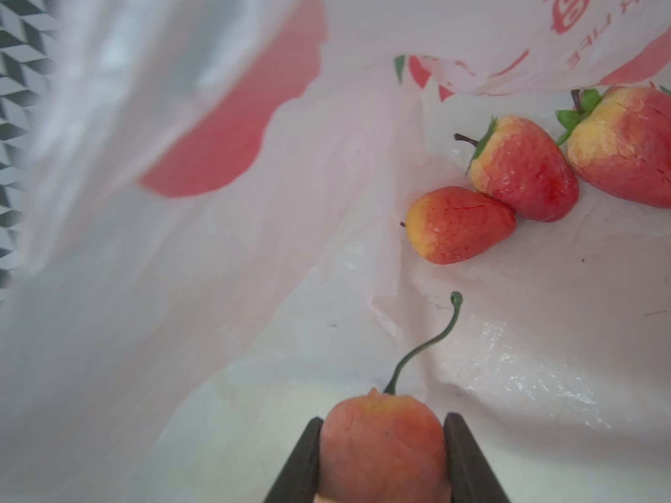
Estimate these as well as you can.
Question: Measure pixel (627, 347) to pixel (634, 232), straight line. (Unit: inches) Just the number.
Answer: 2.5

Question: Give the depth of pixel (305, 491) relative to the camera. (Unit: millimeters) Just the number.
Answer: 68

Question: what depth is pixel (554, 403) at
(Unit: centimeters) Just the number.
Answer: 17.2

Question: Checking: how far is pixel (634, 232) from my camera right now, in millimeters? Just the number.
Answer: 173

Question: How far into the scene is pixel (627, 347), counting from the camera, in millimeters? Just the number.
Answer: 160

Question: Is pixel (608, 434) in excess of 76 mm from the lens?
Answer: Yes.

